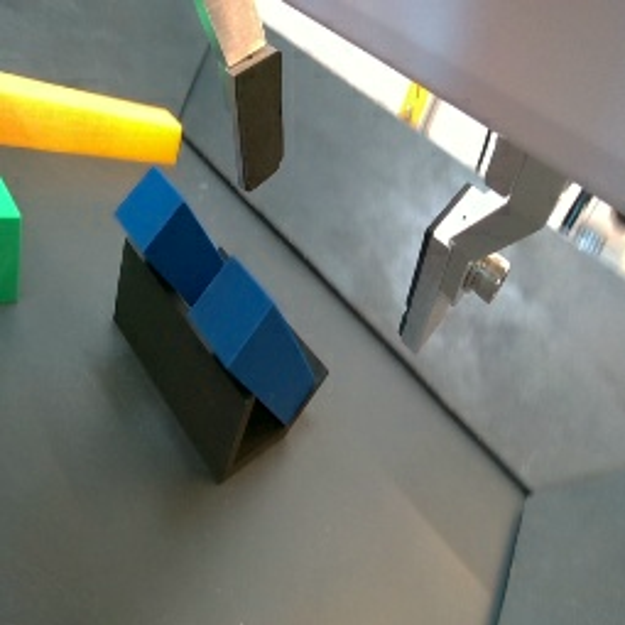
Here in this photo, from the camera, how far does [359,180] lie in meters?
0.474

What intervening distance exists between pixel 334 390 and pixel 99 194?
258 millimetres

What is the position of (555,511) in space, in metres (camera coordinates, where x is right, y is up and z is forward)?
(0.189, -0.116, 0.298)

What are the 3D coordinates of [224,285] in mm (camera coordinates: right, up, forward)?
(-41, 9, 176)

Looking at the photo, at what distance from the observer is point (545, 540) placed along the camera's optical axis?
0.272 meters

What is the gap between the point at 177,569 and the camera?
0.567 feet

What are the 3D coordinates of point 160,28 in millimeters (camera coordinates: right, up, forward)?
(-211, 297, 528)

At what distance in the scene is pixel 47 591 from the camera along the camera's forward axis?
0.147 metres

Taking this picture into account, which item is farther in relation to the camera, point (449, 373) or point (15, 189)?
point (449, 373)

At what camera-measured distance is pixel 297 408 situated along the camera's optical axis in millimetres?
254

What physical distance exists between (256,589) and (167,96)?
51.6cm

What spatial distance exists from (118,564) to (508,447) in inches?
12.72

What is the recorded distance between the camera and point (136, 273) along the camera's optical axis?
0.767 ft

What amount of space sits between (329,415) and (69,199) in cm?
26.3

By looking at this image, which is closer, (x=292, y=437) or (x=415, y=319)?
(x=415, y=319)

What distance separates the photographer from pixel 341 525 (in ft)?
0.755

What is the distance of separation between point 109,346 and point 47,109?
225 millimetres

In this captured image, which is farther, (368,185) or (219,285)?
(368,185)

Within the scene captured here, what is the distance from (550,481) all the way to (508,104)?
35.4 cm

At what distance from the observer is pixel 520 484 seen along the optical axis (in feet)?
1.123

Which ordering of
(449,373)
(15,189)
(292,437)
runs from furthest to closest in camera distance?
(449,373) > (15,189) > (292,437)

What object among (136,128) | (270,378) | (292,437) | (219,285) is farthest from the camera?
(136,128)

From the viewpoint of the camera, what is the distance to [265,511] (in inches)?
8.43
